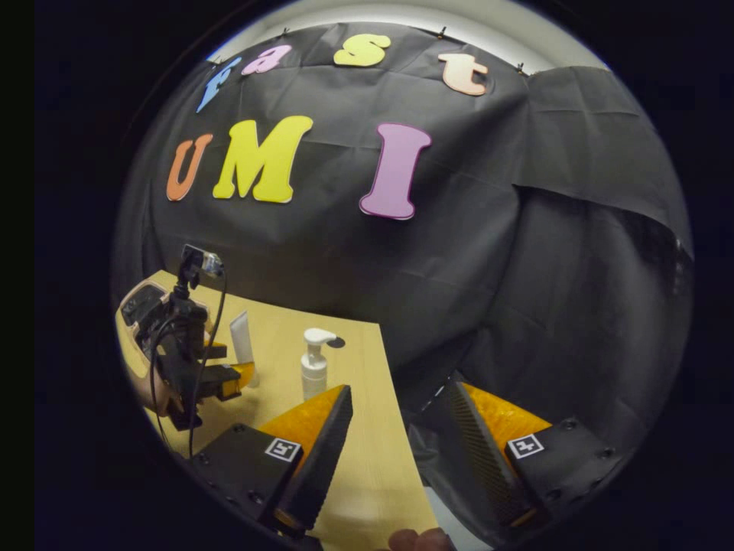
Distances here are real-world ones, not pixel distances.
est. distance pixel (317,115) to pixel (262,433): 896 millimeters
sensor-to-pixel (262,433) distance: 73 millimeters
camera-to-pixel (281,123) distance: 662 millimeters
pixel (533,139) distance to camera: 692 millimeters
measured depth of pixel (495,353): 795 millimeters
camera depth of pixel (361,136): 681 millimeters
sensor-to-pixel (499,133) distance: 716 millimeters
lens-to-pixel (317,115) distance: 656 millimeters
